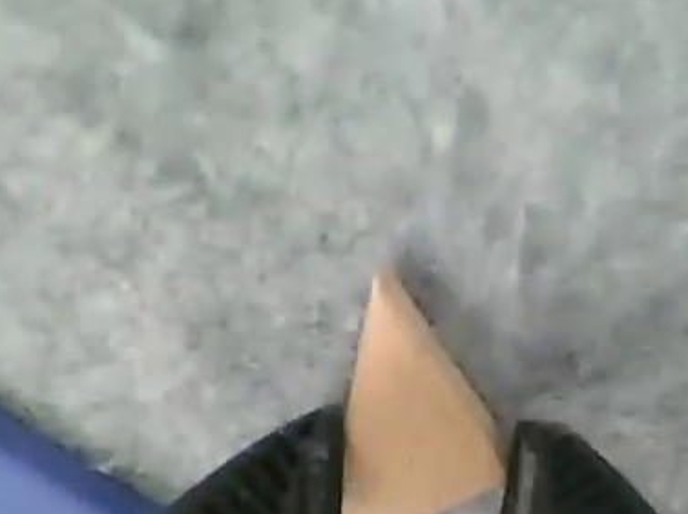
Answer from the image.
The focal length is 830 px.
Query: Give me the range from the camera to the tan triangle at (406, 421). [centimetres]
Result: 12.4 centimetres
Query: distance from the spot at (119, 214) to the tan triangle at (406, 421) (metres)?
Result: 0.051 metres
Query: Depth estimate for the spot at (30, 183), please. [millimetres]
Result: 115 millimetres
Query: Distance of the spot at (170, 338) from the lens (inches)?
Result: 4.8 inches
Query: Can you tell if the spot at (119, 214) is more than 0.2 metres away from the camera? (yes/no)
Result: no
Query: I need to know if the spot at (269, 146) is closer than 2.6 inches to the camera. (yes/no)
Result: no
